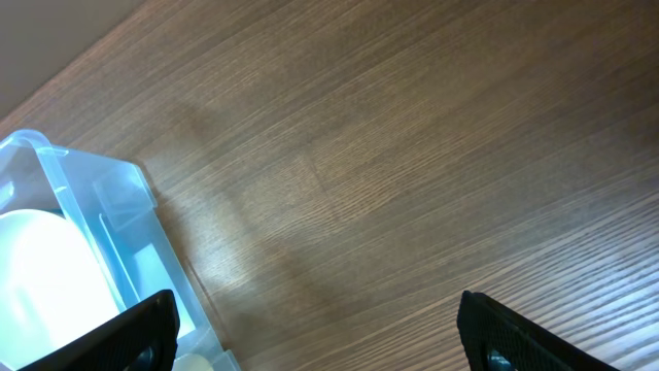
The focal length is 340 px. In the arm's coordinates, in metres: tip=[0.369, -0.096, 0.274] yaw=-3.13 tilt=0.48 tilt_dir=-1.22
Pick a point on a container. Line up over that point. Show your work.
Container: at (88, 187)
Where the gripper would land: (371, 220)
Offset right in the picture ≈ -0.278 m
Offset up in the picture ≈ 0.036 m
Picture right, in the arm's axes = (cos(yaw), sin(yaw)) = (cos(-3.13), sin(-3.13)) = (-1.000, -0.012)
Picture up, in the arm's axes = (-sin(yaw), cos(yaw)) = (0.012, -1.000)
Move = offset right · picture right + offset up · picture up = -0.278 · (-1.000, -0.012) + 0.036 · (0.012, -1.000) = (0.278, -0.033) m
Target = tip + move = (0.369, -0.096) + (0.278, -0.033) = (0.647, -0.129) m
Distance to move = √(0.278² + (-0.033)²) = 0.280 m
Lined up before the move (within 0.02 m)? 0.280 ≥ 0.02, so no
